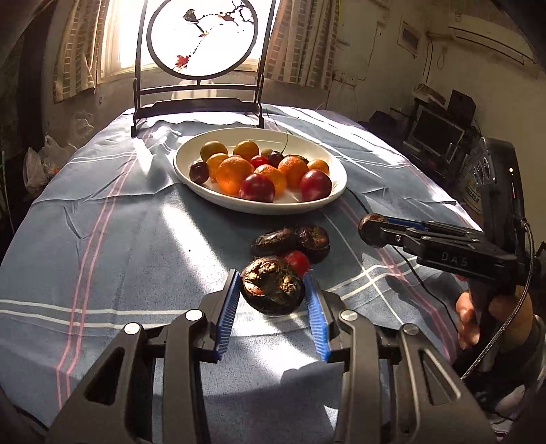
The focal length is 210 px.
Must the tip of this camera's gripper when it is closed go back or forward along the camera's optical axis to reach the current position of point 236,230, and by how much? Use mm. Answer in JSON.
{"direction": "forward", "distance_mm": 91}

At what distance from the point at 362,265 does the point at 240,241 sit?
0.132 metres

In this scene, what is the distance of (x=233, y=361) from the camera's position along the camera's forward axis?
119mm

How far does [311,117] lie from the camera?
712 millimetres

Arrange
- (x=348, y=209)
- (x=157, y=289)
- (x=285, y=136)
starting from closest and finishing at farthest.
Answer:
1. (x=157, y=289)
2. (x=348, y=209)
3. (x=285, y=136)

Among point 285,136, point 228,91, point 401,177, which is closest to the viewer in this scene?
point 285,136

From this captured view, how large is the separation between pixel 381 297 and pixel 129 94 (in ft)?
4.650

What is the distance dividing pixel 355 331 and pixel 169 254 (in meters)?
0.174

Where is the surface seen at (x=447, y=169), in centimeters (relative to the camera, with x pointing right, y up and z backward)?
(108.8, 33.7, -91.5)

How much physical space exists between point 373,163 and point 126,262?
1.746ft

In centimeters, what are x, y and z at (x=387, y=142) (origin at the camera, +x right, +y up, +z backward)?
(72.1, 50.3, -108.1)

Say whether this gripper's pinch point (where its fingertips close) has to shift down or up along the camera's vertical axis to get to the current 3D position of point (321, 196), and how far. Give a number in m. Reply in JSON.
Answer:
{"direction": "up", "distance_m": 0.068}

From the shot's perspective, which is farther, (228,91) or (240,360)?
(228,91)

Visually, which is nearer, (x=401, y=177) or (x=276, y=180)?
(x=276, y=180)

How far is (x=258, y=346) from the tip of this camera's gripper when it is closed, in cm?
5.4

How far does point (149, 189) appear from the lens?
0.250 m

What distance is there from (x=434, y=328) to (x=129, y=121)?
30.12 inches

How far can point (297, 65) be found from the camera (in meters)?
0.898

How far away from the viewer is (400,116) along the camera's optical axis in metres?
1.253

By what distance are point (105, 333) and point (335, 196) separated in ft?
0.892

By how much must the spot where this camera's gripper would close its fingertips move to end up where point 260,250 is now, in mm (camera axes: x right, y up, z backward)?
(-9, 12, -53)

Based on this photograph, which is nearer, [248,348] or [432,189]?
[248,348]

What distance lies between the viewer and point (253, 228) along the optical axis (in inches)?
8.97

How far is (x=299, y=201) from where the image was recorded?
269 mm

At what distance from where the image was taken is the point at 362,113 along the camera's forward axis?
4.351ft

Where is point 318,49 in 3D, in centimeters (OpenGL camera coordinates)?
(26.9, 98.2, -85.7)

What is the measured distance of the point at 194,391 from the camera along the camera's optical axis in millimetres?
42
